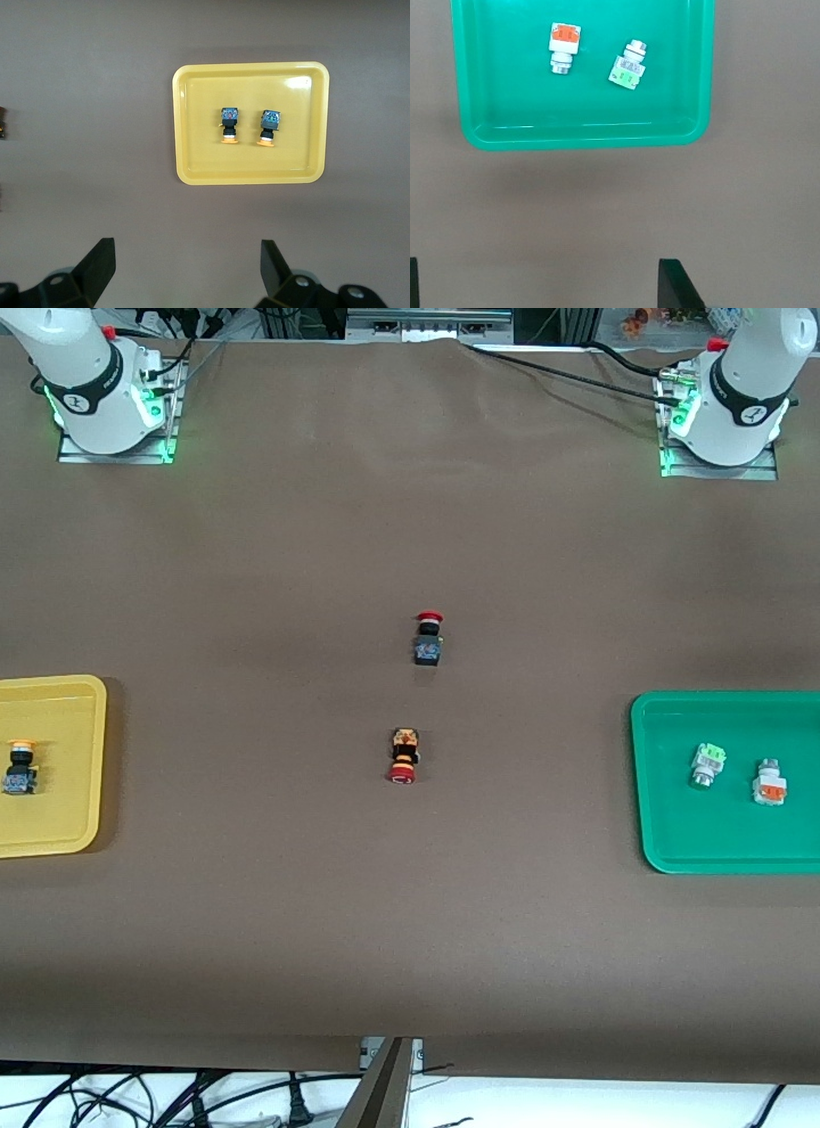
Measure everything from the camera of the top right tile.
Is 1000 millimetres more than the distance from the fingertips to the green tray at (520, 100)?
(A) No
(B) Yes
B
